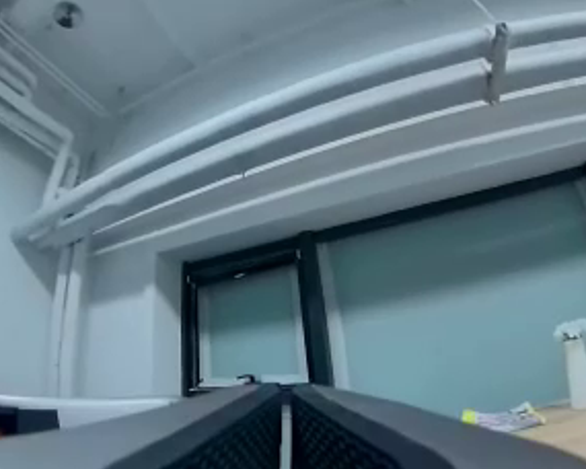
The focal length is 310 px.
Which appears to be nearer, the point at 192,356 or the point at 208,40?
the point at 192,356

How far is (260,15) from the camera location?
1.809m

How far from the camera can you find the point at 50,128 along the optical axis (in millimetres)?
1822

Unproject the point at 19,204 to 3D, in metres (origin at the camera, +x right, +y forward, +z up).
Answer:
(-1.989, 1.834, 0.219)

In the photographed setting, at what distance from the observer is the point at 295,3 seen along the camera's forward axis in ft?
5.736

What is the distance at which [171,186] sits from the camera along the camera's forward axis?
150.0cm

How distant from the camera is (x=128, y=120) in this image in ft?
7.402

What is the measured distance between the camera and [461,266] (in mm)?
1427

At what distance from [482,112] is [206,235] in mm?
1515

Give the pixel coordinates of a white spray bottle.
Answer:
(576,367)

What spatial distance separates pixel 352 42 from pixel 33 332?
2781 mm

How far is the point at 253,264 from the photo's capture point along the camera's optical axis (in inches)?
71.10

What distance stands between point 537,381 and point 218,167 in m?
1.776

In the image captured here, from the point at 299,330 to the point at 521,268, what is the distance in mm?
1176

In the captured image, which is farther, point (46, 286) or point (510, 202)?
point (46, 286)

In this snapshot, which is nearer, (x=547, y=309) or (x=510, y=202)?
(x=547, y=309)

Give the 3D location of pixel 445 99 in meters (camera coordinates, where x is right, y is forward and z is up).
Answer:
(0.615, 1.128, 0.547)

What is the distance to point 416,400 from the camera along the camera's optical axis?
130.1 cm
